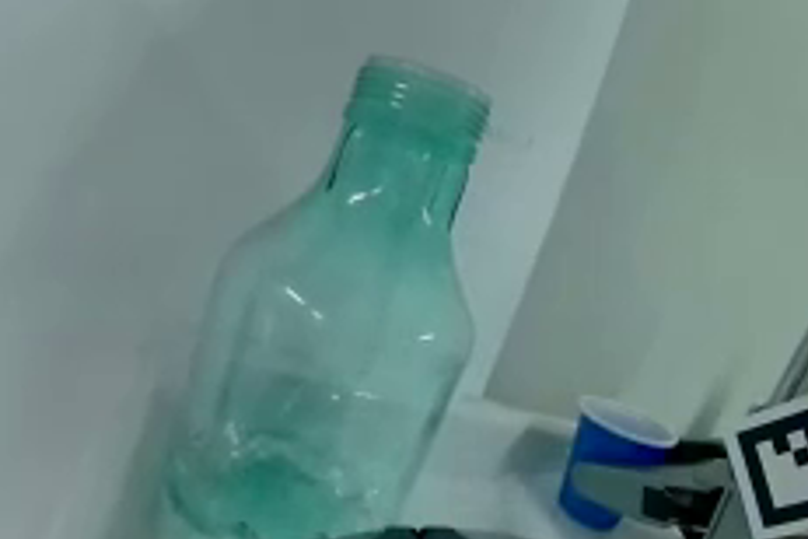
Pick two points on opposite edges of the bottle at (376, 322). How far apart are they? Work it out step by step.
Real size ~ 12.2 cm
Opposite edges: (214, 281), (471, 347)
Size in the image = sqrt((471 - 214)**2 + (347 - 281)**2) = 265 px
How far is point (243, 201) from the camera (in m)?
0.34
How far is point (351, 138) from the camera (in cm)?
21.9
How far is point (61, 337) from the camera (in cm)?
33.1
